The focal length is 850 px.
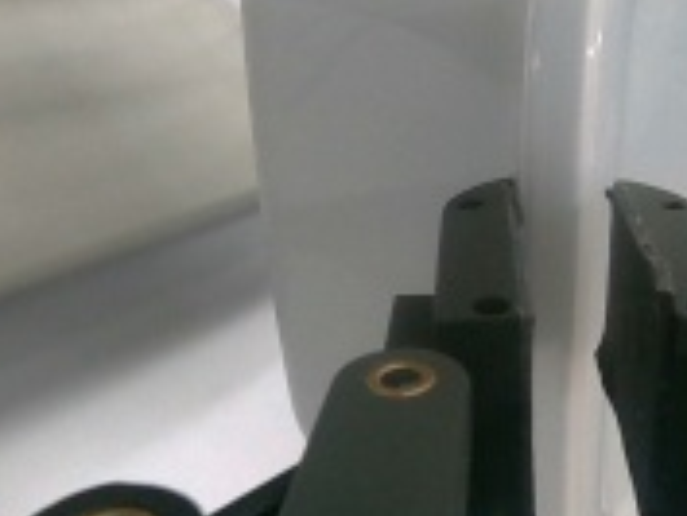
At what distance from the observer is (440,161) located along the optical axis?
0.144 m

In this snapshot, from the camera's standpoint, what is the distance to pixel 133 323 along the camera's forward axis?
0.340 metres

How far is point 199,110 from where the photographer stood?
410 mm

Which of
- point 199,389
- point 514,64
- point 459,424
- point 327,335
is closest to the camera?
point 459,424

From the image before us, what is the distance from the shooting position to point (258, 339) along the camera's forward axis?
0.362 m

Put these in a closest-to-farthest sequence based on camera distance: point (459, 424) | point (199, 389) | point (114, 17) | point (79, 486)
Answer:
1. point (459, 424)
2. point (79, 486)
3. point (199, 389)
4. point (114, 17)

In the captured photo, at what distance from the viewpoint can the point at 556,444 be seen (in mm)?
134

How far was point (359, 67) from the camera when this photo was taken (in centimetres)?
15.3

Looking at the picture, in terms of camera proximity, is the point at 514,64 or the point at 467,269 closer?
the point at 467,269

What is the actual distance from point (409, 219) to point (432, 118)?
2.3cm

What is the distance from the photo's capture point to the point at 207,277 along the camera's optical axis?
370mm

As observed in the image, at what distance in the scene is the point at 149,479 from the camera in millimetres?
304

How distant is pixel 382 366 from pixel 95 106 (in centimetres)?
32.7

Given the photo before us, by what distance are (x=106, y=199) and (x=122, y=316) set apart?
0.154 ft

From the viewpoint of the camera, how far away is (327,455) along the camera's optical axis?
67 mm

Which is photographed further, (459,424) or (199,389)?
(199,389)

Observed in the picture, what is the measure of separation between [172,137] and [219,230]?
4.5 cm

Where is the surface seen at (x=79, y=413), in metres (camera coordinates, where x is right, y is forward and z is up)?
(-0.087, 0.308, -0.053)

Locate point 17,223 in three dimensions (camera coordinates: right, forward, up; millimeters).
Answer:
(-112, 326, 12)

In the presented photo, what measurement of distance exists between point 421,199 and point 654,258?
2.62 inches

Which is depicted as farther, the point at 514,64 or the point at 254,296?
the point at 254,296

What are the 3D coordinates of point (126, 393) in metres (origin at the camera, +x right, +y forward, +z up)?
(-0.075, 0.320, -0.049)
